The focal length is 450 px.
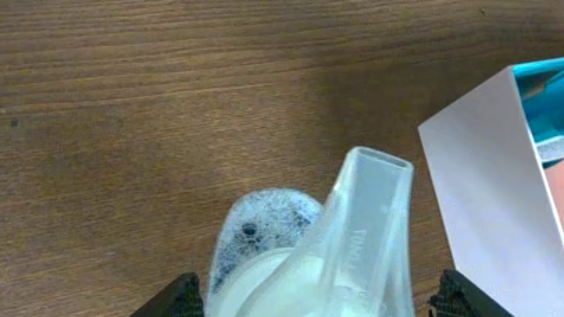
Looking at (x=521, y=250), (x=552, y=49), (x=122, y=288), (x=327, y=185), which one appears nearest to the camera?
(x=521, y=250)

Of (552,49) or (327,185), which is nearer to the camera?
(327,185)

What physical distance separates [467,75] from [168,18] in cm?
18.9

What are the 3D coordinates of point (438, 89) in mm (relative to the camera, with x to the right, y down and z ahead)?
(99, -44, 277)

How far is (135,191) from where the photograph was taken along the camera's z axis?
24.3 centimetres

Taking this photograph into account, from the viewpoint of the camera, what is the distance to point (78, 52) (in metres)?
0.26

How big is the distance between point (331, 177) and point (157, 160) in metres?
0.10

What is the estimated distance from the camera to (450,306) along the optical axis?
0.272 feet

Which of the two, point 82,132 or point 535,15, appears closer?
point 82,132

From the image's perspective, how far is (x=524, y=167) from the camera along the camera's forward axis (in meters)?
0.18

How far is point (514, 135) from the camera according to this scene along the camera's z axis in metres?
0.18

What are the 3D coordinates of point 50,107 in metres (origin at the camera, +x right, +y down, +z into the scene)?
(-0.121, -0.027, 0.247)

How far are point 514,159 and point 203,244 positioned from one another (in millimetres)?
156

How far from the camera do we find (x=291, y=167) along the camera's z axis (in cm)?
25.5

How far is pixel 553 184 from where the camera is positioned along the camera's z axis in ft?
0.89

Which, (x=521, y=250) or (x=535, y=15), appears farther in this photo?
(x=535, y=15)

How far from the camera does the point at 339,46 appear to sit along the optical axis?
275mm

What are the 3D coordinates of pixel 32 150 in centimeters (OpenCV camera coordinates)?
(-12.6, -0.4, 24.1)

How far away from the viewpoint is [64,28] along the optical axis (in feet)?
0.84

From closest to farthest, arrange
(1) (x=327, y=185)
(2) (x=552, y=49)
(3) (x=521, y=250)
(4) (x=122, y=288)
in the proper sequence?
1. (3) (x=521, y=250)
2. (4) (x=122, y=288)
3. (1) (x=327, y=185)
4. (2) (x=552, y=49)

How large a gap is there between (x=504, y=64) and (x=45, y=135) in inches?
11.01

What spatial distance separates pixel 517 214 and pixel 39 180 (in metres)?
0.23

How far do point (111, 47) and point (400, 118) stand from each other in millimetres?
172
